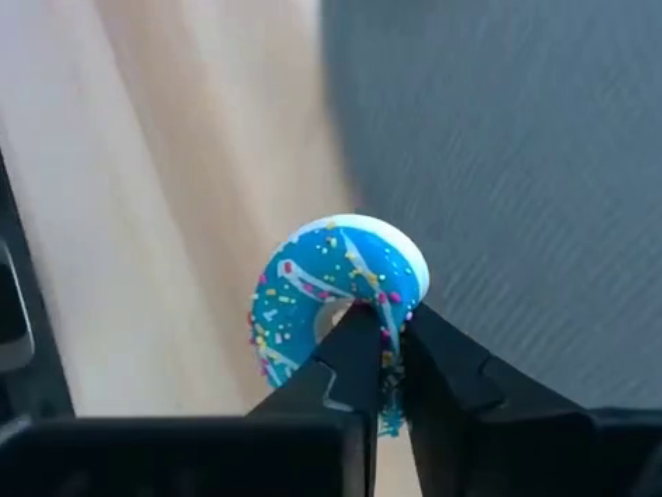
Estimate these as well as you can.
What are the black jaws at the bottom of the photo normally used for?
Gripping and picking up objects
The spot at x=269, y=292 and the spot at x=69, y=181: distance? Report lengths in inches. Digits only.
5.0
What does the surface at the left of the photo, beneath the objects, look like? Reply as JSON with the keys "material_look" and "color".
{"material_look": "wood", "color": "light tan"}
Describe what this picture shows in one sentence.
A black gripper holds a blue toy-like donut with colorful sprinkles above a pale wooden surface, beside a large dark grey area.
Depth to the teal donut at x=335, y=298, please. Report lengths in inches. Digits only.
3.9
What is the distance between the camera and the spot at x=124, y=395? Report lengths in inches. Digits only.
6.9
